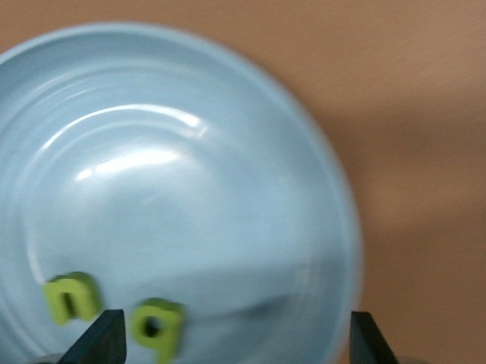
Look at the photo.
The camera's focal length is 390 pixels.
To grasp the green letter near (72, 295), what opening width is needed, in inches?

1.0 in

